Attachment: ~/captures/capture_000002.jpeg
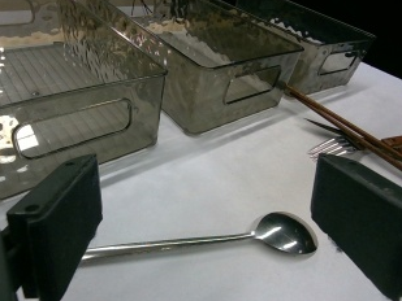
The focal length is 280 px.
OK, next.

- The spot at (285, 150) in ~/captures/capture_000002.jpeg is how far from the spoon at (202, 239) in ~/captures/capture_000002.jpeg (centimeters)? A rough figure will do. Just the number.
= 15
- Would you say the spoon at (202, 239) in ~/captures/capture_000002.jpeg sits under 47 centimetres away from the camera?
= yes
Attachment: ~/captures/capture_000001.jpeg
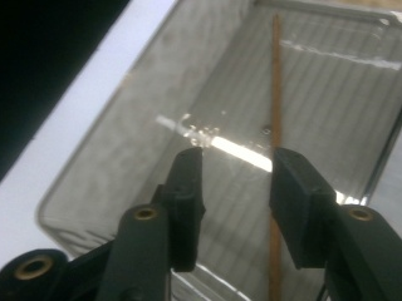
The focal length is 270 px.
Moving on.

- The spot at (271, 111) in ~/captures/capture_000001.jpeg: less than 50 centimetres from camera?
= yes
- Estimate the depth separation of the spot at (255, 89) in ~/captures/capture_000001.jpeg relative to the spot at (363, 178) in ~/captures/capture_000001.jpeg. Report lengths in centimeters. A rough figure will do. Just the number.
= 5
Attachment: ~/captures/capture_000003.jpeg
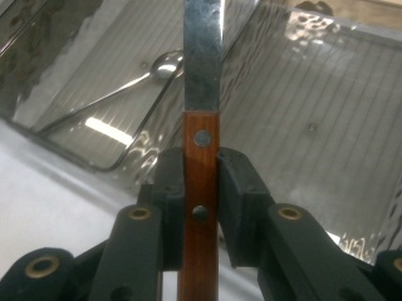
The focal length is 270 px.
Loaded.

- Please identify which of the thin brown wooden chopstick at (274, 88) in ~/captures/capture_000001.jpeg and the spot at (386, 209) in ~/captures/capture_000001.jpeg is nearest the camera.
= spot at (386, 209) in ~/captures/capture_000001.jpeg
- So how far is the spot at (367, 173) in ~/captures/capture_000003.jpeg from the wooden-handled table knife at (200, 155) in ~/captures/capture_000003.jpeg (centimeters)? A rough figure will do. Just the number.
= 20
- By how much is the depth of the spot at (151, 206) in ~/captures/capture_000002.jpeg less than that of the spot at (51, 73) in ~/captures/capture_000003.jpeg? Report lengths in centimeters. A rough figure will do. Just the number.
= 6
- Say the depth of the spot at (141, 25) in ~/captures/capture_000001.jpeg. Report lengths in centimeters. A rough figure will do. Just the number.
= 32
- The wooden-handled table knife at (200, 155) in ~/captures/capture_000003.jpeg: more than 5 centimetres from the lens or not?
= yes
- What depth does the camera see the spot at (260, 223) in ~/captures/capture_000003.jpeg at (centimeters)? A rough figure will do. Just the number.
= 7
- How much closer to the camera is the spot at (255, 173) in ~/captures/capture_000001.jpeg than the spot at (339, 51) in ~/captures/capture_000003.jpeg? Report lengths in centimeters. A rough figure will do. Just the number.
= 8
